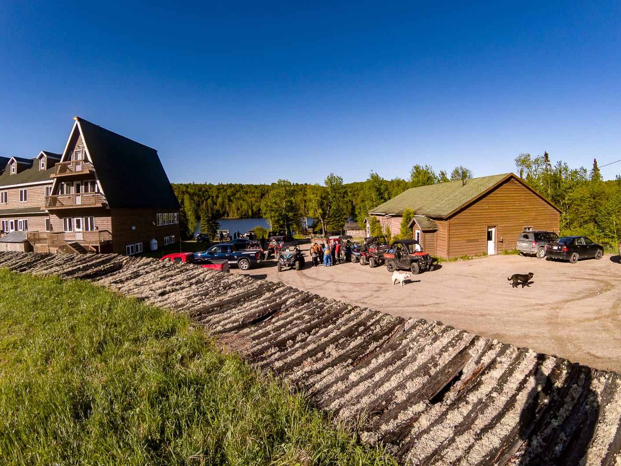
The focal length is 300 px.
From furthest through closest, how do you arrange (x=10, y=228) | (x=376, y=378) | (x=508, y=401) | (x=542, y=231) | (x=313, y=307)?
(x=10, y=228) → (x=542, y=231) → (x=313, y=307) → (x=376, y=378) → (x=508, y=401)

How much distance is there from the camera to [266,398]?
3121 mm

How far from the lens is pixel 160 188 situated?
3424 centimetres

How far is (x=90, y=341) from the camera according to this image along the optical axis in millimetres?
4947

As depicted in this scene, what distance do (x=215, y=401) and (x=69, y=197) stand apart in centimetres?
3188

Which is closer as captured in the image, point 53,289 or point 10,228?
point 53,289

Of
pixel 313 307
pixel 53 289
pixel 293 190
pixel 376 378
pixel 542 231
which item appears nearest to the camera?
pixel 376 378

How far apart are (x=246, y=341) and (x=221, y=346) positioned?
0.38 meters

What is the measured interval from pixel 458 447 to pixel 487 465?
203 millimetres

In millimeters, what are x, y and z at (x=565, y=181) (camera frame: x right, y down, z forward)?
(35429, -7114, 42091)

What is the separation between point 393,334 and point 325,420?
1.84 meters

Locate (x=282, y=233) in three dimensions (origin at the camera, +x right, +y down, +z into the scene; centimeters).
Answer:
(-450, 6, 4737)

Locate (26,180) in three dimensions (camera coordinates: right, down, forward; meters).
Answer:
(-30.27, -5.54, 31.22)

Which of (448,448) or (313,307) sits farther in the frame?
(313,307)

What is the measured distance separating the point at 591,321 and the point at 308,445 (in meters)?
13.3

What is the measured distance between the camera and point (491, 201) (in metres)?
25.9

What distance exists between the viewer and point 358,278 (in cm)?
1904

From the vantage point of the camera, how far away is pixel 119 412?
3.06 meters

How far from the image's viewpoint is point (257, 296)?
6208 millimetres

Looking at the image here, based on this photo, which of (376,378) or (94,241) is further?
(94,241)

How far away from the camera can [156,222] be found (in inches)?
1250

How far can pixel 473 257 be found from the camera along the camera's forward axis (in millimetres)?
25334

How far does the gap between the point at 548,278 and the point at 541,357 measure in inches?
693
